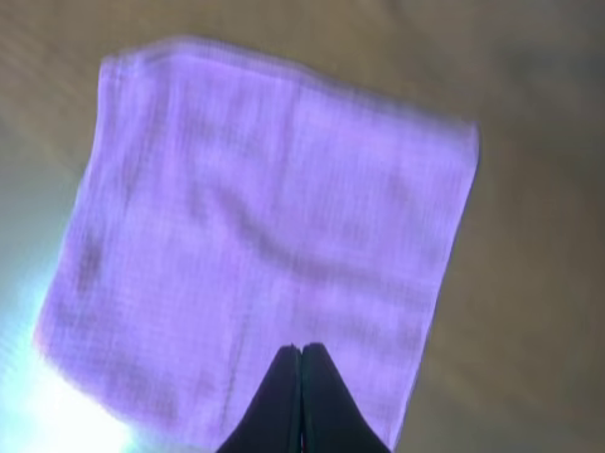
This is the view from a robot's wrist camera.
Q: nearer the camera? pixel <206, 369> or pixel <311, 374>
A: Comparing how far pixel <206, 369> and pixel <311, 374> are from the camera, the nearer is pixel <311, 374>.
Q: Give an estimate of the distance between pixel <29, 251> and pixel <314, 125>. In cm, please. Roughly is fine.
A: The distance of pixel <29, 251> from pixel <314, 125> is about 24cm.
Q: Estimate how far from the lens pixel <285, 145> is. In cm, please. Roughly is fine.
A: Seen from the camera, pixel <285, 145> lies at a depth of 31cm.
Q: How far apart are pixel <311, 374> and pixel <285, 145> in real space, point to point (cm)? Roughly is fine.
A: As the crow flies, pixel <311, 374> to pixel <285, 145> is 25cm.
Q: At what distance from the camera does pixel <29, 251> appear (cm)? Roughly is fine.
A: The image puts pixel <29, 251> at a depth of 32cm.
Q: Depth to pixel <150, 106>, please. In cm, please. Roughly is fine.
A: The distance from the camera to pixel <150, 106> is 31cm.
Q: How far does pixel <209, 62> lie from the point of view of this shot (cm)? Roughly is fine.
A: Pixel <209, 62> lies at roughly 31cm from the camera.
